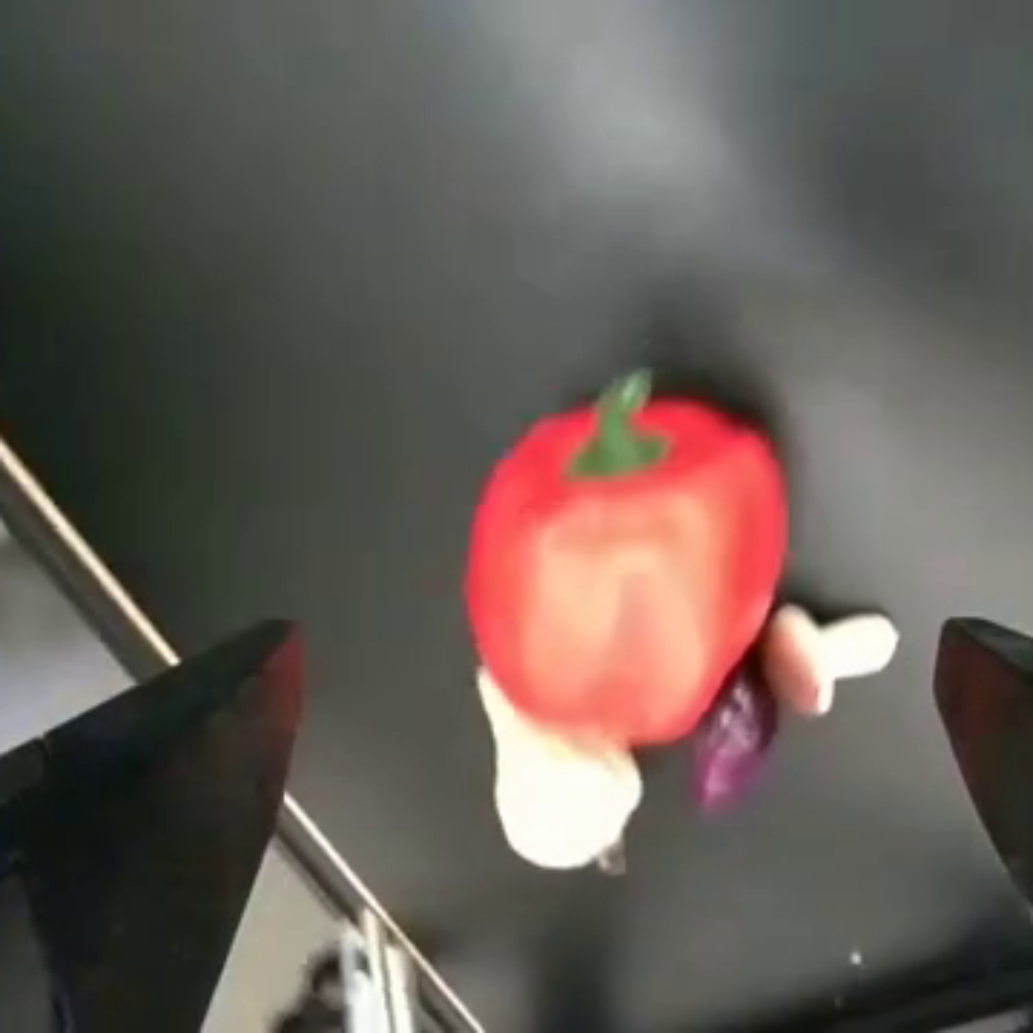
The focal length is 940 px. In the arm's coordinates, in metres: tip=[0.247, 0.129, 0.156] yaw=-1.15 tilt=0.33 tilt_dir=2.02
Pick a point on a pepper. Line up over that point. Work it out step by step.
Pepper: at (626, 598)
Where the gripper would land: (792, 380)
Offset right in the image ≈ -0.024 m
Offset up in the image ≈ -0.035 m
Image right, in the arm's axes = (cos(yaw), sin(yaw)) = (cos(-1.15), sin(-1.15)) = (0.408, -0.913)
Image up, in the arm's axes = (-sin(yaw), cos(yaw)) = (0.913, 0.408)
Move = offset right × image right + offset up × image up = -0.024 × (0.408, -0.913) + (-0.035) × (0.913, 0.408) = (-0.042, 0.008) m
Goal = tip + move = (0.247, 0.129) + (-0.042, 0.008) = (0.205, 0.137) m
Length of the move = √((-0.042)² + 0.008²) = 0.043 m
Lined up already (within 0.02 m)? 0.043 ≥ 0.02, so no
